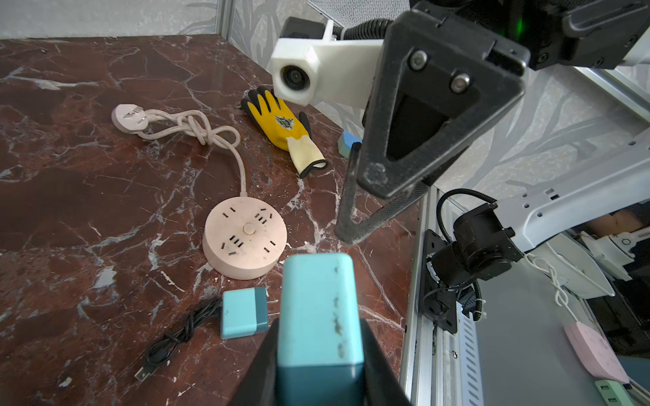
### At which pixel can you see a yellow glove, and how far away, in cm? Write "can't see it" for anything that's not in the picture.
column 281, row 122, 47.1 centimetres

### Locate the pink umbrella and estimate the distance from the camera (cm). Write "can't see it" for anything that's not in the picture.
can't see it

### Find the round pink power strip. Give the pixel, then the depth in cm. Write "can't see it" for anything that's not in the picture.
column 246, row 239, 28.1 centimetres

